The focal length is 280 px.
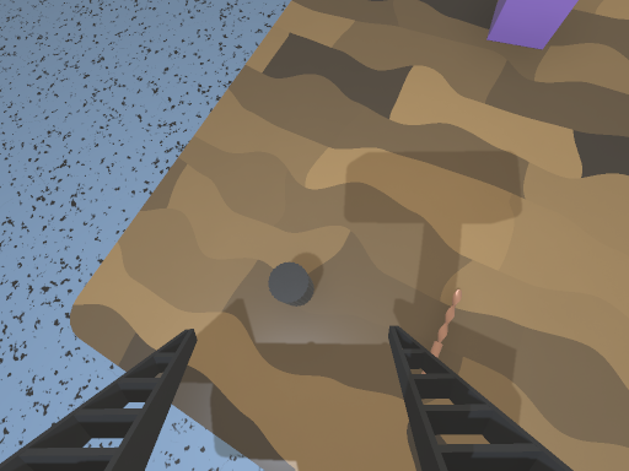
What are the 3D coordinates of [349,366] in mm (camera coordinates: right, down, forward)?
(19, 70, 149)

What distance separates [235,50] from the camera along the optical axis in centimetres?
22.9

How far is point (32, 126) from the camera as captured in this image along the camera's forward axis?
0.224m

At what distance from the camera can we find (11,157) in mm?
216

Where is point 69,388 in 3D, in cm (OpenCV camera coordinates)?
(-14.0, 8.8, 16.0)

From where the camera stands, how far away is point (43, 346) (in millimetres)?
169

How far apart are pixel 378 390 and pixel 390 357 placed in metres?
0.017

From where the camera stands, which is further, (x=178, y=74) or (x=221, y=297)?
(x=178, y=74)

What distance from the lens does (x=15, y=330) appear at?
173mm

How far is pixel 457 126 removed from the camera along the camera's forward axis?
0.614ft

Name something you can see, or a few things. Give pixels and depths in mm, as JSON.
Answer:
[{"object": "cap", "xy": [290, 285], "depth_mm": 136}]

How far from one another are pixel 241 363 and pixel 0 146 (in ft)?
0.852

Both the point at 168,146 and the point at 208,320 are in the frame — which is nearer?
the point at 208,320

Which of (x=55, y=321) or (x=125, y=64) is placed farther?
(x=125, y=64)

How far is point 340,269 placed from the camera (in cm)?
16.5

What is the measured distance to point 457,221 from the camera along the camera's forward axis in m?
0.168

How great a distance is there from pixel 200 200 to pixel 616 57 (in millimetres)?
302

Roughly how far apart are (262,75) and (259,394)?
221mm
